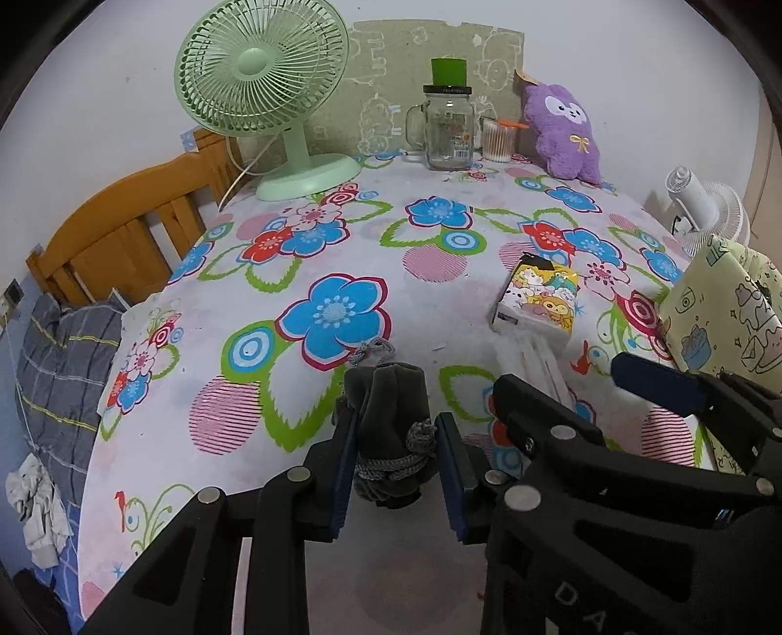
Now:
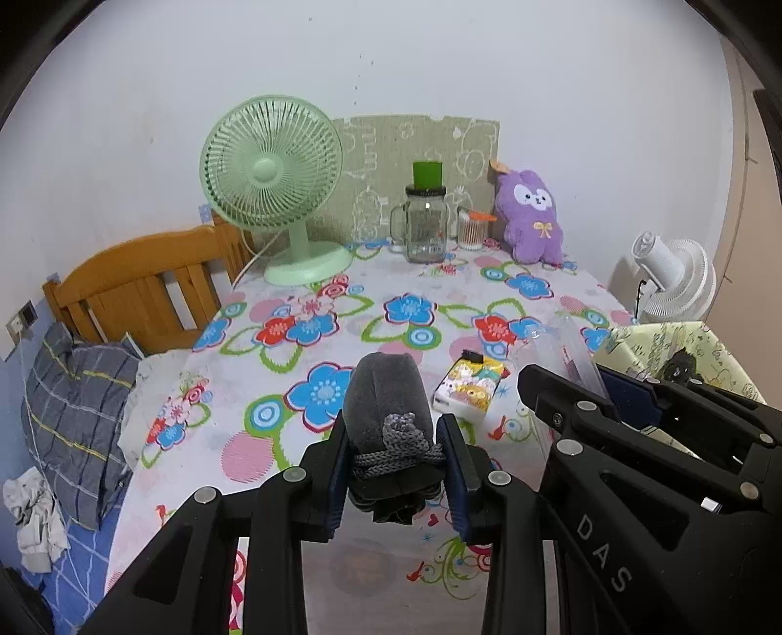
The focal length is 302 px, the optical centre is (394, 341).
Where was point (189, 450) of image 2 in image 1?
[152, 409]
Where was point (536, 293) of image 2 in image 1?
[582, 206]
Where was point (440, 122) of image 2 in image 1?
[457, 28]
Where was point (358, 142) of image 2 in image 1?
[364, 47]
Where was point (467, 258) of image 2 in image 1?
[496, 168]
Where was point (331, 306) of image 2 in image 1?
[338, 213]
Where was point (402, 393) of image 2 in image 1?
moved
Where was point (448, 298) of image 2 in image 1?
[484, 202]
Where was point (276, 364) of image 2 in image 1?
[266, 282]
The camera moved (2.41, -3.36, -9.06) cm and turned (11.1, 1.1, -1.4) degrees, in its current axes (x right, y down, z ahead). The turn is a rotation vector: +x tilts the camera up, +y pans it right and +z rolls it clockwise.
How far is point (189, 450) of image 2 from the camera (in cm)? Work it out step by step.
Match in image 1: (152, 409)
Lens distortion: too large to triangulate
Depth by eye ≈ 24.0 cm
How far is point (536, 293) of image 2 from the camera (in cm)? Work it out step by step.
Match in image 1: (582, 206)
Lens distortion: too large to triangulate
Depth by eye ≈ 44.8 cm
